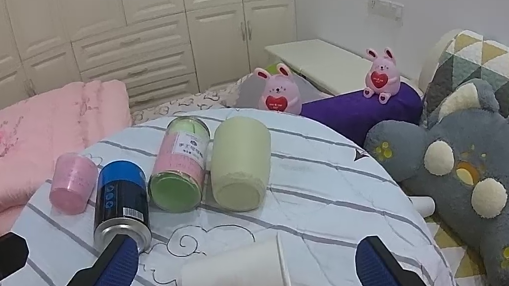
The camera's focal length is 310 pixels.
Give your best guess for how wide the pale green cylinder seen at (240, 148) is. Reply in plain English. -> Around 0.07 m across.
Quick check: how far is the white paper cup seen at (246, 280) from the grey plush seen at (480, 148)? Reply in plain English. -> roughly 0.68 m
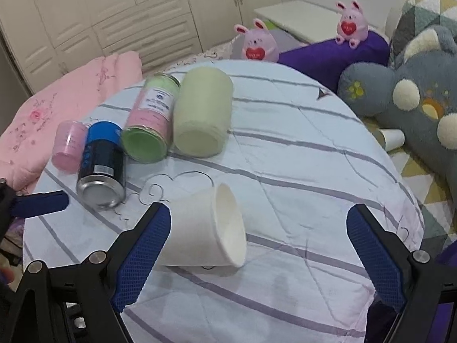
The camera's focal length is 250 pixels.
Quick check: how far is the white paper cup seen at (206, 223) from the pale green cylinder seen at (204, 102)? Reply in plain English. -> roughly 0.16 m
